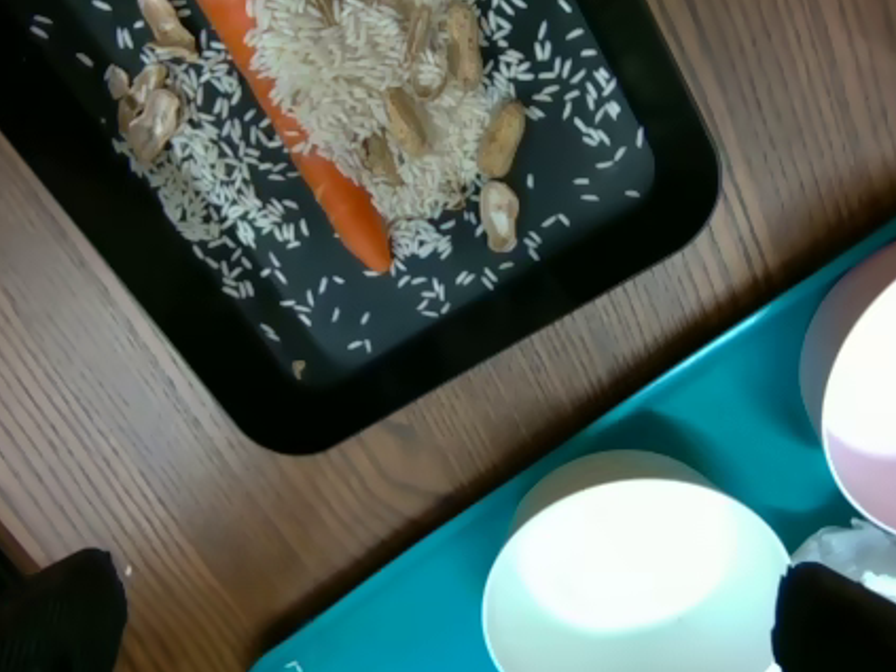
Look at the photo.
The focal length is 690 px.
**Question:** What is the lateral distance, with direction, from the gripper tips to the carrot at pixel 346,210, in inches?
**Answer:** 1.4 inches to the left

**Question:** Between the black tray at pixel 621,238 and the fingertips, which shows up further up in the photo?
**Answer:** the black tray at pixel 621,238

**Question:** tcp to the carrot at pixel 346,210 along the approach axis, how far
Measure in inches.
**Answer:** about 6.6 inches

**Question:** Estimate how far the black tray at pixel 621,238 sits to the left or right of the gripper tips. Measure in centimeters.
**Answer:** 6.4 centimeters to the right

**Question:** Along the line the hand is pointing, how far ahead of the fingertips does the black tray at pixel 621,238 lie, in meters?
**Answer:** about 0.177 meters

